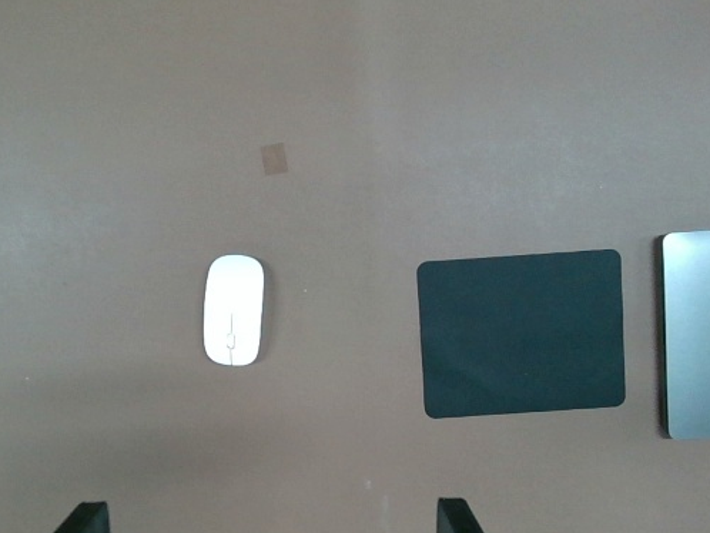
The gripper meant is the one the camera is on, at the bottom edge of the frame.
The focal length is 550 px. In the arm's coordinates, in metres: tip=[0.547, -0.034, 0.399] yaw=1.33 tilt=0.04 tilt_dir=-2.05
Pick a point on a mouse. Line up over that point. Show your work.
Mouse: at (235, 284)
Going straight down, the gripper lands at: (315, 330)
Error right in the image ~ -0.079 m
Error up in the image ~ 0.049 m
Image right, in the arm's axes = (cos(yaw), sin(yaw)) = (cos(1.33), sin(1.33)) = (0.238, 0.971)
Image up, in the arm's axes = (-sin(yaw), cos(yaw)) = (-0.971, 0.238)
Move = error right * image right + error up * image up = -0.079 * (0.238, 0.971) + 0.049 * (-0.971, 0.238) = (-0.066, -0.065) m
Goal = tip + move = (0.547, -0.034) + (-0.066, -0.065) = (0.481, -0.099) m
Distance to move = sqrt((-0.066)**2 + (-0.065)**2) = 0.093 m
Already lined up (within 0.02 m)? 0.093 >= 0.02, so no
